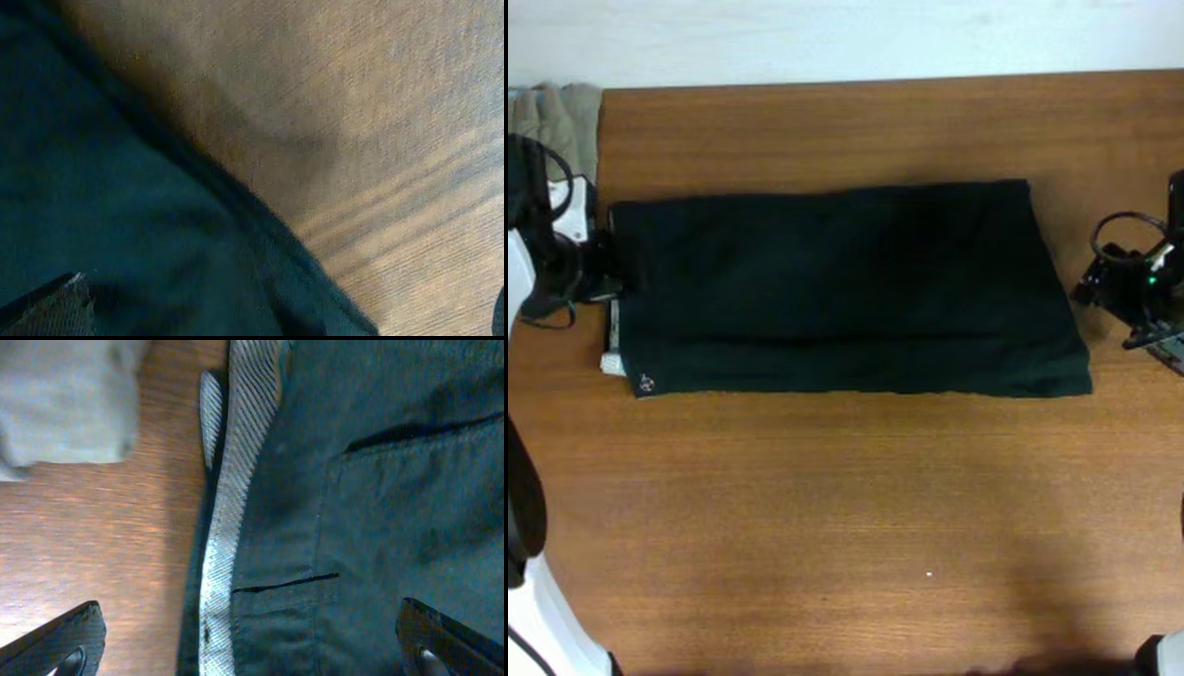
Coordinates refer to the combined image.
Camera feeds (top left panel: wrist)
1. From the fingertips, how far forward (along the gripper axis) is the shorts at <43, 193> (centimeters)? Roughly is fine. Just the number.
8
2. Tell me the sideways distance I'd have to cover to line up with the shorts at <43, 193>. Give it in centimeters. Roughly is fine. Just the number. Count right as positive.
-11
